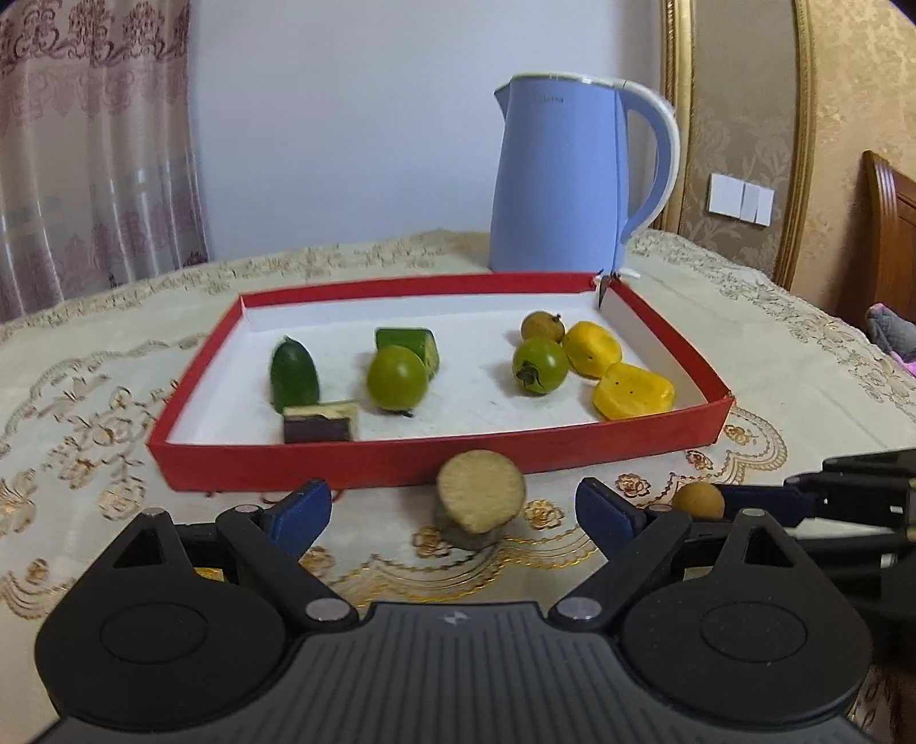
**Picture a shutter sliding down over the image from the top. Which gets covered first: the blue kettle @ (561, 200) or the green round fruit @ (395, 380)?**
The blue kettle.

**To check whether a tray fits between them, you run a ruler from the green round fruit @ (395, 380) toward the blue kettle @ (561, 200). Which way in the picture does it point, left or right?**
Right.

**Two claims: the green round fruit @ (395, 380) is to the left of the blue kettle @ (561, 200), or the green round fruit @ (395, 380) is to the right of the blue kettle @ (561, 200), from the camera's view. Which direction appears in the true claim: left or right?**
Left.

